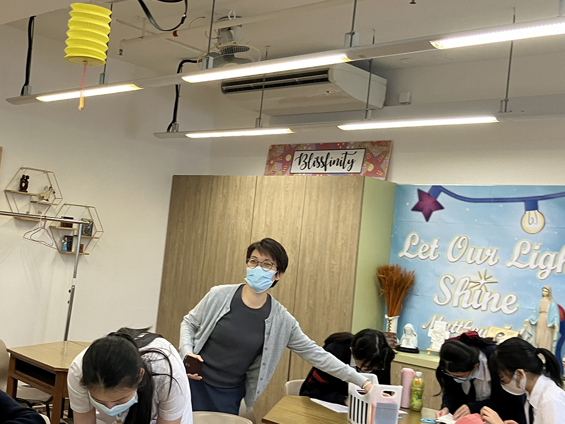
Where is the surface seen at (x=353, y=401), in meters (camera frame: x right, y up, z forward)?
(0.36, -0.97, 3.62)

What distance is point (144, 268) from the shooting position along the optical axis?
25.4ft

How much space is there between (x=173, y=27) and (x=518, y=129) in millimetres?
3051

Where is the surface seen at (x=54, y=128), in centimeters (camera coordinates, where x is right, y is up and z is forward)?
(-232, 85, 687)

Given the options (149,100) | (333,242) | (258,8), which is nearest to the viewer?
(258,8)

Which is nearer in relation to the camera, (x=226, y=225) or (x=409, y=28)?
(x=409, y=28)

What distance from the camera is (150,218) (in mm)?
7770

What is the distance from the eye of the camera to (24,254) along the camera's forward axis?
21.7 ft

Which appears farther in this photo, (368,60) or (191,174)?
(191,174)

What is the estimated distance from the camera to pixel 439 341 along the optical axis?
20.1 ft

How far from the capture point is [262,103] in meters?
6.82

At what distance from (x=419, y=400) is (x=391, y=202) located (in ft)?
8.94

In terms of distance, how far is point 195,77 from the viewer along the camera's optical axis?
4703 millimetres

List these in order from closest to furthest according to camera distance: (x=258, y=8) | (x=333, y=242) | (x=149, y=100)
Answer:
1. (x=258, y=8)
2. (x=333, y=242)
3. (x=149, y=100)

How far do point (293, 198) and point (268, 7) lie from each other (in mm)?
2021

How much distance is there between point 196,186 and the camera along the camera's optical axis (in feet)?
25.1

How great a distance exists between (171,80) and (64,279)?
9.90ft

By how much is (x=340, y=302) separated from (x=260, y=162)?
6.83 ft

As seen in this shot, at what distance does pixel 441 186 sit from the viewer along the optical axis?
641 centimetres

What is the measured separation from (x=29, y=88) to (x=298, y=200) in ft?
9.11

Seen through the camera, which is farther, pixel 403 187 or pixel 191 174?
pixel 191 174

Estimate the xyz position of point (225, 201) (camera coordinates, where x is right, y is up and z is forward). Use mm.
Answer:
(-609, 115, 7300)

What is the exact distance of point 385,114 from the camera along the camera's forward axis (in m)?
6.51
